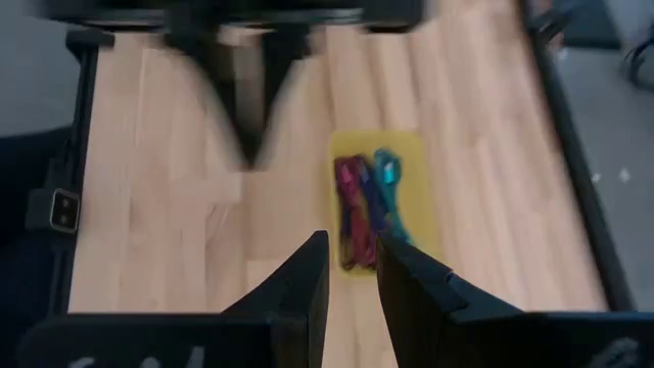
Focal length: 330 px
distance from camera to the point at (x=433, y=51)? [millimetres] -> 560
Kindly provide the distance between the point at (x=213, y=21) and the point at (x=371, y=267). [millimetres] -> 361
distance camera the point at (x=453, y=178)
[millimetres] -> 501
